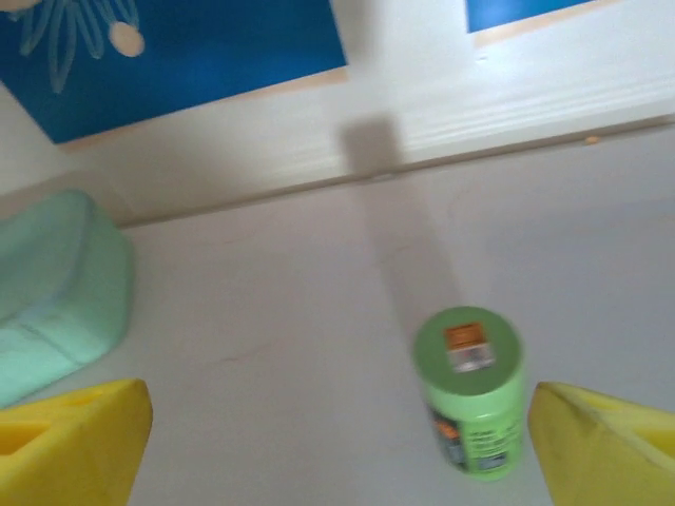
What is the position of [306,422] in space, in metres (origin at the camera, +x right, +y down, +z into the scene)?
(-0.021, 0.124, 0.304)

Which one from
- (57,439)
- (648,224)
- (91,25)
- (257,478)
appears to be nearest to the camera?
(57,439)

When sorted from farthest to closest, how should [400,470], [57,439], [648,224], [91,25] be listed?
[91,25], [648,224], [400,470], [57,439]

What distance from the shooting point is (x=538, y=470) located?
239 millimetres

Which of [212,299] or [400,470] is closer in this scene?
[400,470]

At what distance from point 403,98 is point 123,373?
1.334 ft

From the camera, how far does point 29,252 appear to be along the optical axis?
435mm

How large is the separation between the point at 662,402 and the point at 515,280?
4.87 inches

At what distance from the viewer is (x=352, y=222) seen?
1.487 feet

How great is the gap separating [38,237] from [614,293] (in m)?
0.56

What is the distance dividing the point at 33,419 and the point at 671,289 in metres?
0.37

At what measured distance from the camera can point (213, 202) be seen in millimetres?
596

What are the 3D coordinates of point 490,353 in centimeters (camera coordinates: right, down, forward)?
(6.9, 4.5, 18.5)

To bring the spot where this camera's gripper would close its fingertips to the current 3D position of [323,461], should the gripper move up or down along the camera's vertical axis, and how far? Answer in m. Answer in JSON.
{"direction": "down", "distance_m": 0.108}

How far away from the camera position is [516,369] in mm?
176

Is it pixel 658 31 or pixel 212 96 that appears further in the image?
pixel 212 96

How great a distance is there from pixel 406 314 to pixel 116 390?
0.928 feet

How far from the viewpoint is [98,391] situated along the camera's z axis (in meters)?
0.08

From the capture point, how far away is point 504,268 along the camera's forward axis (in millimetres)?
349

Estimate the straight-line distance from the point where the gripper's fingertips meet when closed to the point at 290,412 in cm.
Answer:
23.9

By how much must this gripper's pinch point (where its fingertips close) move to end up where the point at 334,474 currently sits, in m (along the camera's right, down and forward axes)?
(-0.002, 0.113, 0.177)

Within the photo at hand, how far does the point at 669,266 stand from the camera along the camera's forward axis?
306mm

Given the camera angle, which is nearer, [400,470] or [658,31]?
[400,470]

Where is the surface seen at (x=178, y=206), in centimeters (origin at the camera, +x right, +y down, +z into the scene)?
(-23.0, -6.9, 60.7)

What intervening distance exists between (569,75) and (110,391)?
0.49 m

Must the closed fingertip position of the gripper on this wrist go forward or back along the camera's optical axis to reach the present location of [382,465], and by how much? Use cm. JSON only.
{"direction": "forward", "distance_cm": 17.3}

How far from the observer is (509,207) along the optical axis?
1.308 feet
